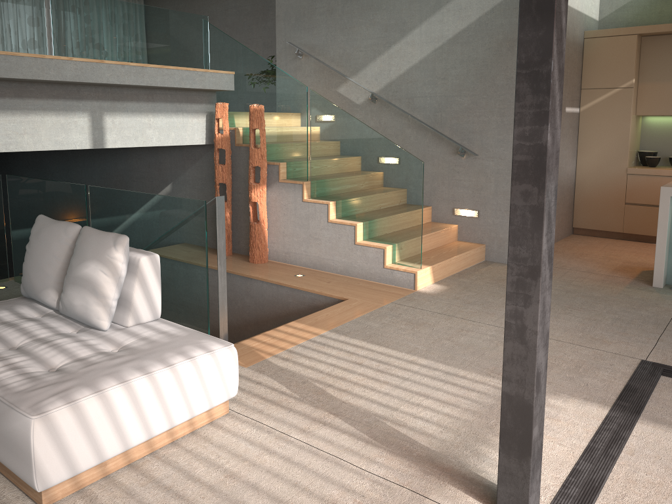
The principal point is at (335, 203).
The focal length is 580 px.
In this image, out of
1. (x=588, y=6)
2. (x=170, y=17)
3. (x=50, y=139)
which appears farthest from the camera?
(x=588, y=6)

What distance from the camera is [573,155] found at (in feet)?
23.9

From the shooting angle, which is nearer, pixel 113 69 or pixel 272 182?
pixel 113 69

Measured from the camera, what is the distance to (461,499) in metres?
2.26

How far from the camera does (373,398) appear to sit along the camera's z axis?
308 centimetres

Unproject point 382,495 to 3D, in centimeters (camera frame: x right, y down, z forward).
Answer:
(18, 115, 228)

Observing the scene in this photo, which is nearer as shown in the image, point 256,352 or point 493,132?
point 256,352

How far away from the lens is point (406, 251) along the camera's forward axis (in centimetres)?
516

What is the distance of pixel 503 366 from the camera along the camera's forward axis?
6.91 ft

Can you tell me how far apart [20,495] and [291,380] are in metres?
1.42

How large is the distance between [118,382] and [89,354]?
1.29 feet

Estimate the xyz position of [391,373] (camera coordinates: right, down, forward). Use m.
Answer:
(0.32, 0.99, 3.39)

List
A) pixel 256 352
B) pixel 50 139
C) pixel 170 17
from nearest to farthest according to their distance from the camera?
pixel 256 352, pixel 50 139, pixel 170 17

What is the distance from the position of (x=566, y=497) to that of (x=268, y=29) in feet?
33.8

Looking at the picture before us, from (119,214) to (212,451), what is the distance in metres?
2.07

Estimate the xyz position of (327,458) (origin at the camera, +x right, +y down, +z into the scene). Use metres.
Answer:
(-0.04, 1.11, 2.53)

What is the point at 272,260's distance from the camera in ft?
20.0

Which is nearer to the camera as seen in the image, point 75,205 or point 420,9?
point 75,205

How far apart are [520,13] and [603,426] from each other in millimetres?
2035

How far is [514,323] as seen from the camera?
2.06 m

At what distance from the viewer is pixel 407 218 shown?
512cm

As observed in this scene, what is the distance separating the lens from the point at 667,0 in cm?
714

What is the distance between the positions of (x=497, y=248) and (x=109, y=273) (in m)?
4.18
